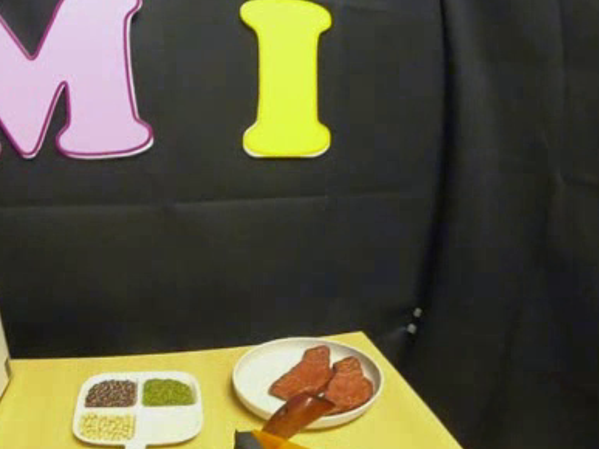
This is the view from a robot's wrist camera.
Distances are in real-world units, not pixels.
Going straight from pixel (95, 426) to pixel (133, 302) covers 31.5 cm.
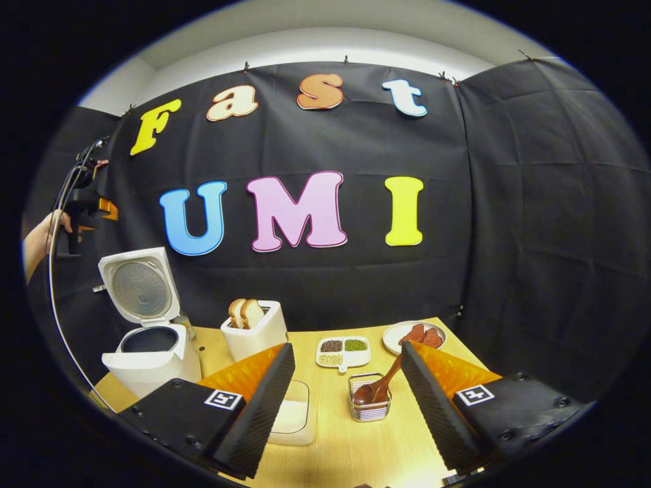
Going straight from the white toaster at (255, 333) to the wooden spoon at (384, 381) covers 33.4 cm.
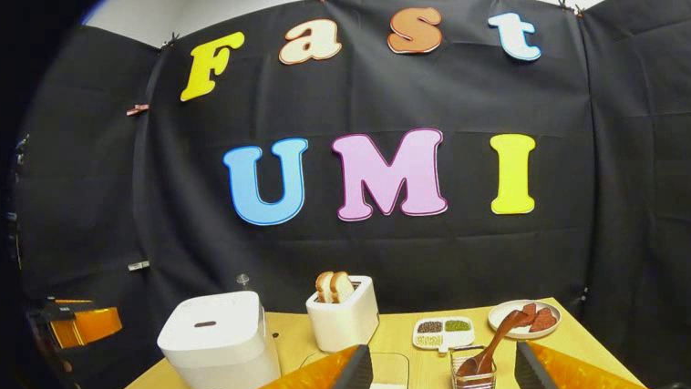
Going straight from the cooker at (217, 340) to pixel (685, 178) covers 126.7 cm.
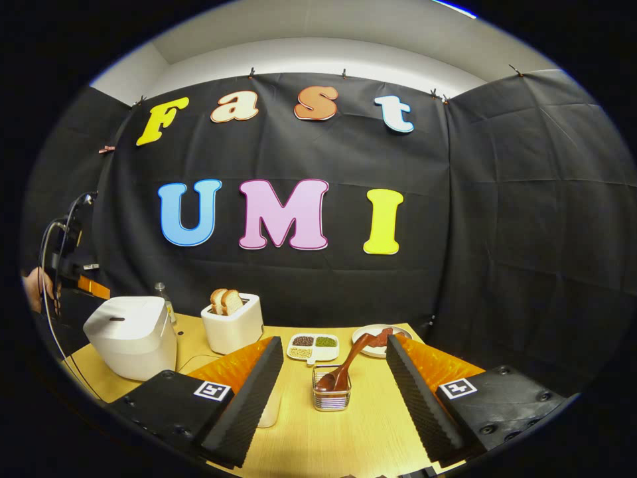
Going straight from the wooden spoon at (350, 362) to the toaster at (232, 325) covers 33.1 cm.
